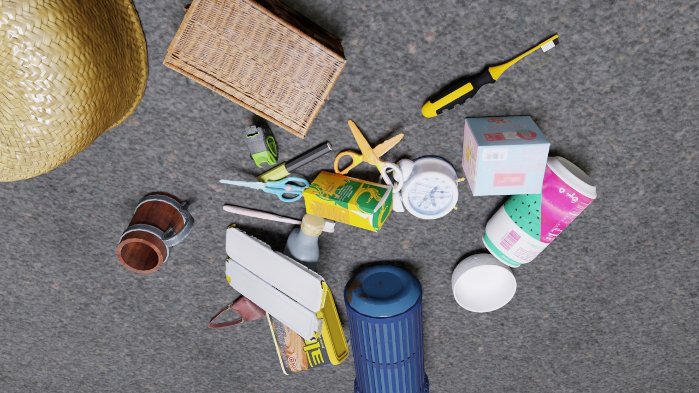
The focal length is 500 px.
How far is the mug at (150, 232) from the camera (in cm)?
75.9
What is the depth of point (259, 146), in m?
0.691
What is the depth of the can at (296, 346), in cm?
86.8
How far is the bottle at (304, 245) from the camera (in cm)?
79.6
